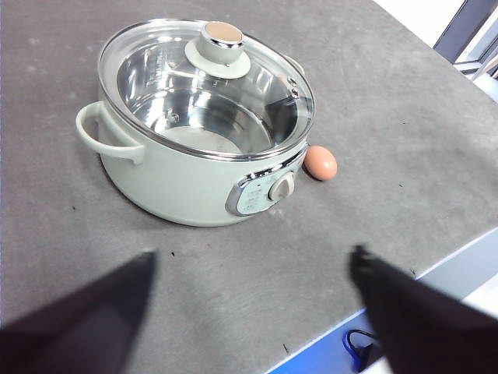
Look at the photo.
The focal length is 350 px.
### Taking image rows numbered from the top, is the row of the egg at column 320, row 163 minus the row of the lid positive or negative?
A: positive B: negative
A

### Sweeping your eyes across the image from right to left, which do you reach first, the egg at column 320, row 163 or the lid?
A: the lid B: the egg
B

### Wiping the photo from its left edge toward its right edge, which gets reached sooner, the lid or the knob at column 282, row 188?
A: the lid B: the knob
A

